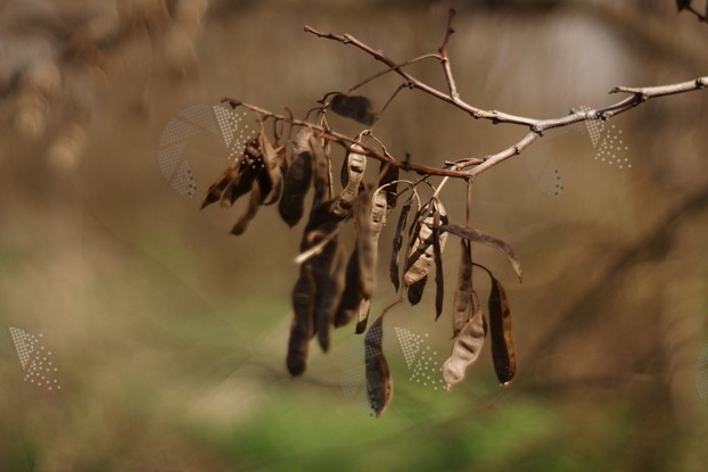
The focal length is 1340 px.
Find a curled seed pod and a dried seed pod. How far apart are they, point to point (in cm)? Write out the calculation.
Curled seed pod: pixel (369, 236), depth ≈ 83.5 cm
Dried seed pod: pixel (501, 333), depth ≈ 90.8 cm
Gap in the image plane ≈ 11.3 cm
Depth gap = 90.8 − 83.5 = 7.3 cm
Distance = √(gap in the image plane² + depth gap²) = √(11.3² + 7.3²) = 13.5 cm
